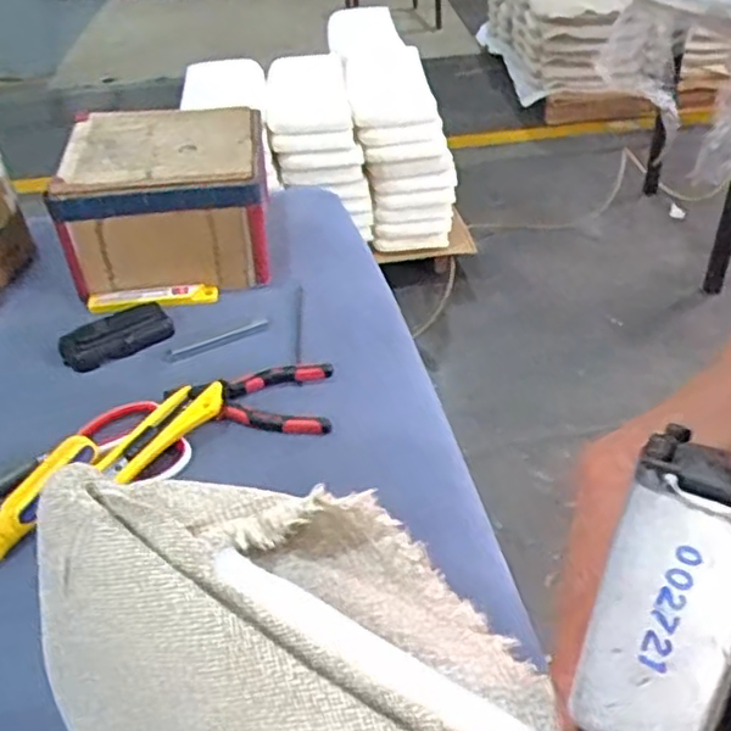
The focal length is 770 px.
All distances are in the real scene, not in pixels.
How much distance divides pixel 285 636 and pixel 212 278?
61.7 cm

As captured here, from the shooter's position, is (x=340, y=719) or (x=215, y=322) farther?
(x=215, y=322)

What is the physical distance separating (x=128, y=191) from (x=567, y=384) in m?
1.44

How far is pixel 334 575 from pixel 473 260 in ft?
6.86

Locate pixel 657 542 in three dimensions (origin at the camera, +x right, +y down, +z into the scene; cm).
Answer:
(8.2, 5.0, 21.6)

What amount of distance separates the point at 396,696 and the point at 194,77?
210.3cm

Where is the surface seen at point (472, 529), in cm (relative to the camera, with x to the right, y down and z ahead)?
(9.1, 14.0, 65.7)

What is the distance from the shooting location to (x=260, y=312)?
83.1 cm

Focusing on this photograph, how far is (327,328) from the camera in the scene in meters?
0.83

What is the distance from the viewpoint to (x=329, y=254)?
945 mm

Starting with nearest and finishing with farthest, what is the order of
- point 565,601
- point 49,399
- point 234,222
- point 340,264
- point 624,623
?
point 624,623, point 565,601, point 49,399, point 234,222, point 340,264

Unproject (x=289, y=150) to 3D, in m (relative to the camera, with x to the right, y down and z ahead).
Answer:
(-0.201, -0.568, 2.032)

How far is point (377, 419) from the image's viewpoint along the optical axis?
713 mm

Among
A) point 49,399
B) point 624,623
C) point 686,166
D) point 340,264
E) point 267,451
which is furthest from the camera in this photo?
point 686,166

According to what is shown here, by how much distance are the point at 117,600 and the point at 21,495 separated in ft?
0.93

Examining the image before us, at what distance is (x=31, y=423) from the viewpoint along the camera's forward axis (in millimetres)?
738

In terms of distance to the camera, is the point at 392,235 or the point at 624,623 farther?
the point at 392,235

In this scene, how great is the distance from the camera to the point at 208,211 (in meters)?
0.80

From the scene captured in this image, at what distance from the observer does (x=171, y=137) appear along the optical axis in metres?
0.89

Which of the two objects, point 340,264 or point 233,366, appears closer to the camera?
point 233,366

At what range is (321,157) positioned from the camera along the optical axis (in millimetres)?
2045

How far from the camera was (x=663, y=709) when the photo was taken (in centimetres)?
21.7

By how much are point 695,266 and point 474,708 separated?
2199mm
